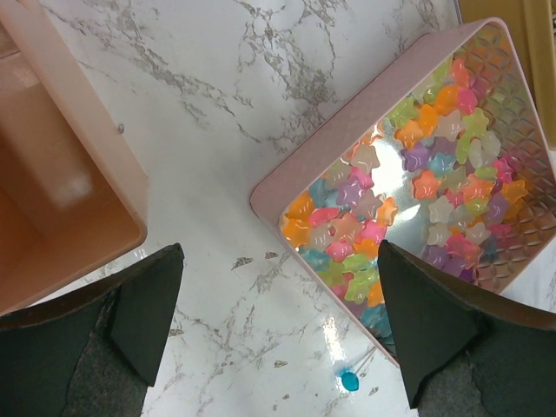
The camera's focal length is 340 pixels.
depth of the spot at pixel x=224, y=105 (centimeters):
19.3
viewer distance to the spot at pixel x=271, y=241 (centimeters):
22.6
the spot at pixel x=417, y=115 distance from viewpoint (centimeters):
22.7
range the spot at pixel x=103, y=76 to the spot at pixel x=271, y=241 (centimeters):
13.3
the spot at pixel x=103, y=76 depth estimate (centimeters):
16.9
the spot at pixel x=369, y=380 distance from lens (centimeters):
29.5
